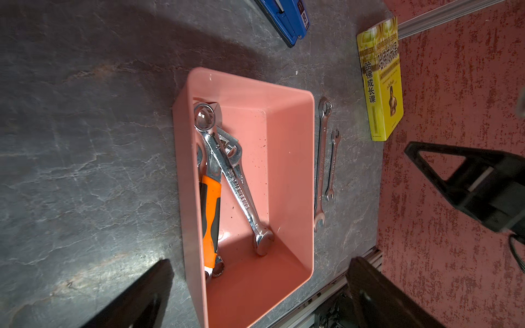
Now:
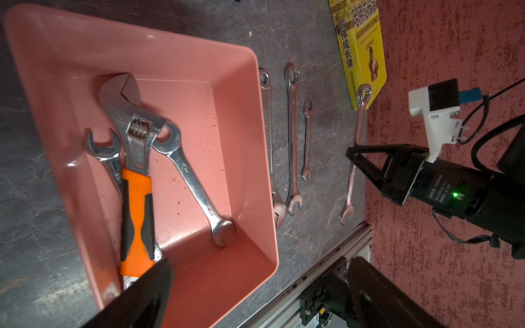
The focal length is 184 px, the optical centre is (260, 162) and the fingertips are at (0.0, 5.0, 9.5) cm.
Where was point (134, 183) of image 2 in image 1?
[211, 187]
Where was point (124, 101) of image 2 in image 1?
[212, 123]
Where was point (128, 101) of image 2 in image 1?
[215, 124]
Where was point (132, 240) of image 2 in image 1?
[204, 233]
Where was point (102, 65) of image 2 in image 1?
[205, 97]
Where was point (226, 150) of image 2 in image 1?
[272, 167]
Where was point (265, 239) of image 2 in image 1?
[302, 249]
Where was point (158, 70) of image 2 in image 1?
[234, 100]
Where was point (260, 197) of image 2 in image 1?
[302, 211]
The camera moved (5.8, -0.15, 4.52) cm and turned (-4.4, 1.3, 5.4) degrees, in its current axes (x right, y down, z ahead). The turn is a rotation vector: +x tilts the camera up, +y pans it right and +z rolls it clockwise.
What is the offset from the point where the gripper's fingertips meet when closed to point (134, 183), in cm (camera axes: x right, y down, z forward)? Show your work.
Match in image 1: (211, 187)
Lens distortion: small
Corrected for the turn = (211, 187) rotated by (4.4, -1.3, -5.4) degrees = (209, 178)
Parallax in x = 209 − 134 = 75 px
Pixels from centre = 209 − 260 = -51 px
Depth = (focal length × move right − pixels from centre × move ahead) / parallax = (184 × 5.8 − (-51) × 4.52) / 75 = (1067.2 − (-230.52)) / 75 = 1297.72 / 75 = 17.3 cm
Right of the camera ≈ -11.9 cm
Down from the camera ≈ 1.8 cm
Offset = (right, down, depth) − fingertips = (-11.9, 1.8, 17.3) − (0.0, 5.0, 9.5) = (-11.9, -3.2, 7.8) cm
Between the fingers? no
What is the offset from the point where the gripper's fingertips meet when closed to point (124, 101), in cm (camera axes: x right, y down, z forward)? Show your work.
Match in image 1: (212, 123)
Lens distortion: small
Corrected for the turn = (212, 123) rotated by (4.4, -1.3, -5.4) degrees = (202, 113)
Parallax in x = 202 − 124 = 78 px
Pixels from centre = 202 − 260 = -58 px
Depth = (focal length × move right − pixels from centre × move ahead) / parallax = (184 × 5.8 − (-58) × 4.52) / 78 = (1067.2 − (-262.16)) / 78 = 1329.36 / 78 = 17.0 cm
Right of the camera ≈ -12.6 cm
Down from the camera ≈ -5.3 cm
Offset = (right, down, depth) − fingertips = (-12.6, -5.3, 17.0) − (0.0, 5.0, 9.5) = (-12.6, -10.3, 7.5) cm
Between the fingers? no
